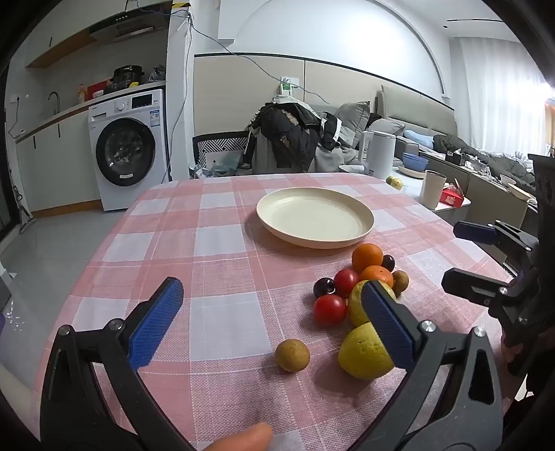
**Question:** In this picture, how far from the camera is the surface at (344, 187)? Answer in millimeters.
**Answer:** 531 mm

**Question:** From the camera's point of view, how much farther is the surface at (269, 173) than the pink checked tablecloth at (208, 243)? Answer in millimeters.
**Answer:** 994 mm

**Question:** Which lies at a shorter distance from the camera: the cream plate at (315, 217) or the washing machine at (126, 149)?
**Answer:** the cream plate

**Question:** How far is the surface at (120, 119) from me, looking through this camera? Answer in millimeters.
**Answer:** 1033 mm

**Question:** depth from camera for the surface at (370, 207)
Answer in millimeters.
**Answer:** 421 mm

**Question:** Distance of the surface at (151, 126) relative to the cream plate at (315, 217)? Answer in millimeters.
**Answer:** 1298 mm

**Question:** The pink checked tablecloth at (208, 243) and the washing machine at (126, 149): distance? Answer in millimeters.
**Answer:** 1440 mm

**Question:** Depth reading at the surface at (313, 166)? Answer in millimeters.
**Answer:** 1336 mm

